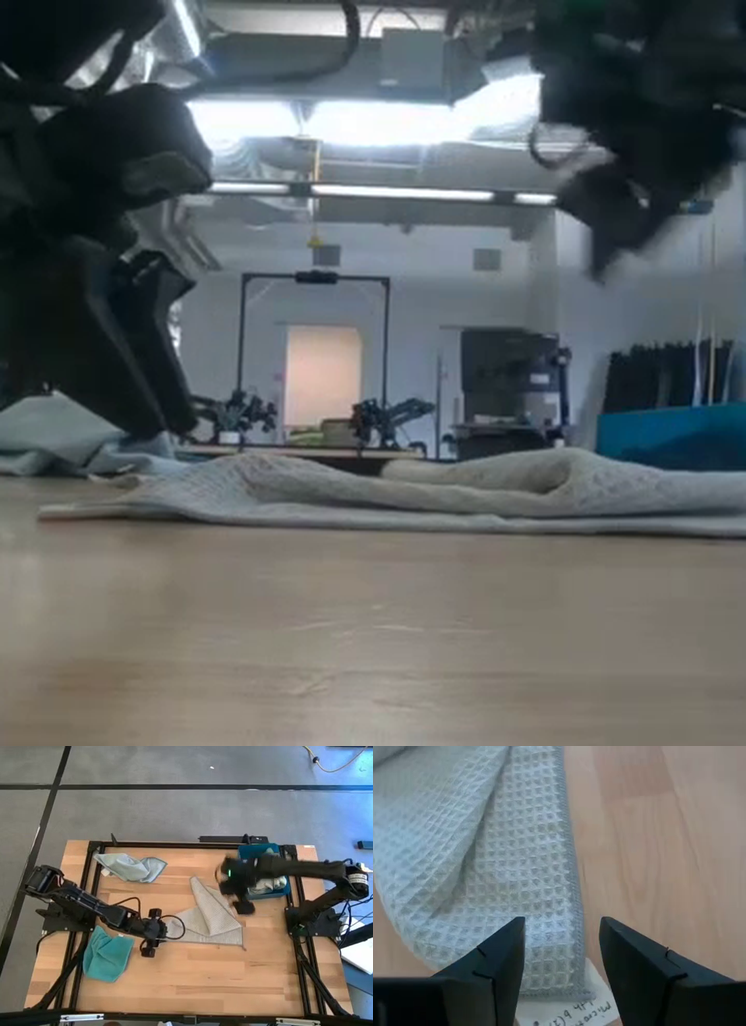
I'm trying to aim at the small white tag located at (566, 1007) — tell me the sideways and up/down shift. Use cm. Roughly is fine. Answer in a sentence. Getting the TCP in line with the small white tag located at (566, 1007) takes 0 cm to the right and 5 cm down.
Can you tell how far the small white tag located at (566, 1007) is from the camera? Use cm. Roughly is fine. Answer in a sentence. The camera is separated from the small white tag located at (566, 1007) by 13 cm.
